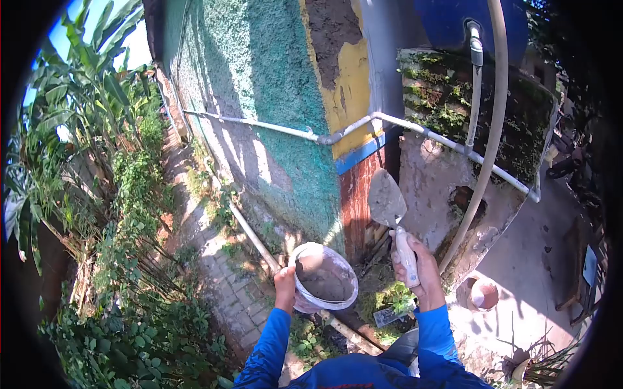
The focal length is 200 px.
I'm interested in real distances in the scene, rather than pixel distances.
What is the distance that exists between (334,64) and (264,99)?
1.291 feet

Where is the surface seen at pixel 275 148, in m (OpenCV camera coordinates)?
(-0.183, -0.252, 1.013)

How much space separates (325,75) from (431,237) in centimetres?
89.1

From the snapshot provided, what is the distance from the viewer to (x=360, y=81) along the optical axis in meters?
0.625

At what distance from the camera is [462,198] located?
636mm

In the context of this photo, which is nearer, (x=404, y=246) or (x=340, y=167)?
(x=404, y=246)

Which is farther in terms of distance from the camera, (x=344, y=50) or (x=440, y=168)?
(x=440, y=168)

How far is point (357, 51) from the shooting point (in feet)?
1.798

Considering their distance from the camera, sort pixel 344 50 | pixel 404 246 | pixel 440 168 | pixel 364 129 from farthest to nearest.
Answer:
pixel 364 129 > pixel 440 168 > pixel 344 50 > pixel 404 246

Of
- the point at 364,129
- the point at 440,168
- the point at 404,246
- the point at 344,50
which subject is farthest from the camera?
the point at 364,129

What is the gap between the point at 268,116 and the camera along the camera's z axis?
872 mm

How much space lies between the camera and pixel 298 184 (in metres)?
1.058

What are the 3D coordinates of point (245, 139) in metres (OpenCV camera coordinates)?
(-0.482, -0.423, 1.379)

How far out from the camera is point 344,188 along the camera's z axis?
81.6cm

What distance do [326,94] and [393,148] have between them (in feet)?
1.768

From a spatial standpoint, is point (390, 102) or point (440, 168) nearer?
point (440, 168)

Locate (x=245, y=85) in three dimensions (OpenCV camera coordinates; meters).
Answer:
(-0.326, -0.559, 0.854)

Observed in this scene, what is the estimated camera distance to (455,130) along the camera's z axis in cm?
51.4

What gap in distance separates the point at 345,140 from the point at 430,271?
54.1cm

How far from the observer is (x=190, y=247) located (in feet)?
6.599

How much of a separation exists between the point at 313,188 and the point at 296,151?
7.70 inches

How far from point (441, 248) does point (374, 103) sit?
30.68 inches

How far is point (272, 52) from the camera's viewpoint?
56.7cm
